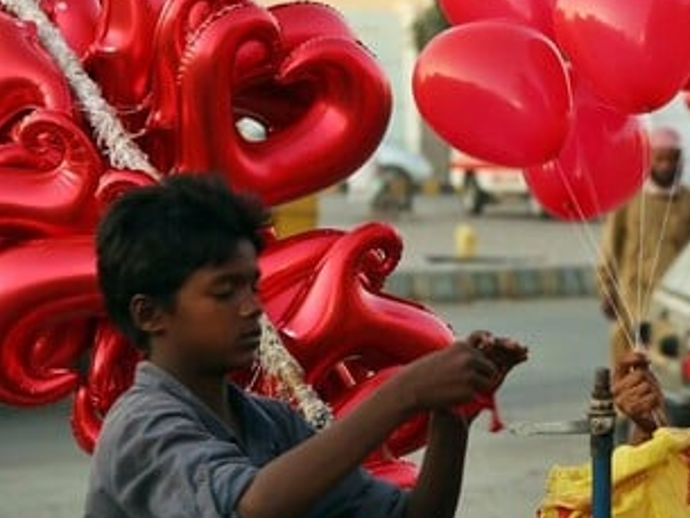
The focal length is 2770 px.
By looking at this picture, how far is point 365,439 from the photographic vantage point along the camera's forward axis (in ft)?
10.7

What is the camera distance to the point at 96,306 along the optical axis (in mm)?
4607

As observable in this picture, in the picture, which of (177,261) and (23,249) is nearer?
(177,261)

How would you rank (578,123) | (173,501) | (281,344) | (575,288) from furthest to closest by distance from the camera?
(575,288) → (578,123) → (281,344) → (173,501)

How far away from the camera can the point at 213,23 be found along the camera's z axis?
475cm

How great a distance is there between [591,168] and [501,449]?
359 inches

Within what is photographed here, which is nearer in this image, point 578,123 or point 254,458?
point 254,458

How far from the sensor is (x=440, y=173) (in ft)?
199

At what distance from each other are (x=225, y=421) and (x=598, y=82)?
1941mm

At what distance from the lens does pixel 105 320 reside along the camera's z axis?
470cm

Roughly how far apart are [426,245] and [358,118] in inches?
1136

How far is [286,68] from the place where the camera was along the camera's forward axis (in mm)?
4867

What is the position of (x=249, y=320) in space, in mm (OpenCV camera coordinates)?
(-121, 78, 3554)

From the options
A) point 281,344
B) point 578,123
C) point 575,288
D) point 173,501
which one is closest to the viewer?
point 173,501

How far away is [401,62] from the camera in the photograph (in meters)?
52.2

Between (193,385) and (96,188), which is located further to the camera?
(96,188)

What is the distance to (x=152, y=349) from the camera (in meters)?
3.57

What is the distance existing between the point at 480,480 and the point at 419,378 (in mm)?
9905

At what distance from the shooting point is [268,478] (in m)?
3.28

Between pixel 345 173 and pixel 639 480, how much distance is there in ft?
4.61

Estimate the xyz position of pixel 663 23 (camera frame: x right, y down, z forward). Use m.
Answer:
(0.60, -0.44, 5.21)

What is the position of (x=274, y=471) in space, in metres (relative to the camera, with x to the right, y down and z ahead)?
(-0.08, 0.25, 3.28)

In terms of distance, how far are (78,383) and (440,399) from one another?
1.50 meters
